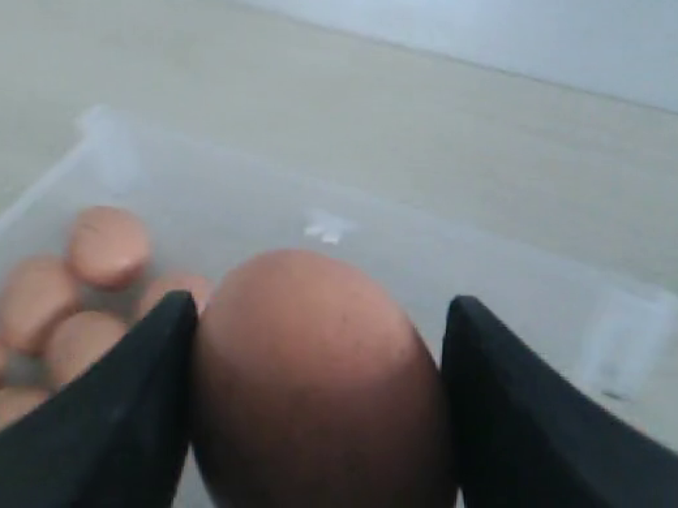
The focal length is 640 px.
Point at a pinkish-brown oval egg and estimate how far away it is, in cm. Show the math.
Pixel: (108, 241)
Edge pixels: (71, 238), (149, 258)
Apparent span = √((149 − 71)² + (258 − 238)²) = 81 px
Actual span ≈ 4.5 cm
Depth = focal length × actual span / apparent span = 640 × 4.5 / 81 = 35.6 cm
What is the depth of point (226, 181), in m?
0.383
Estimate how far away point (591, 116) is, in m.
0.459
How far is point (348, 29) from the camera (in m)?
0.561
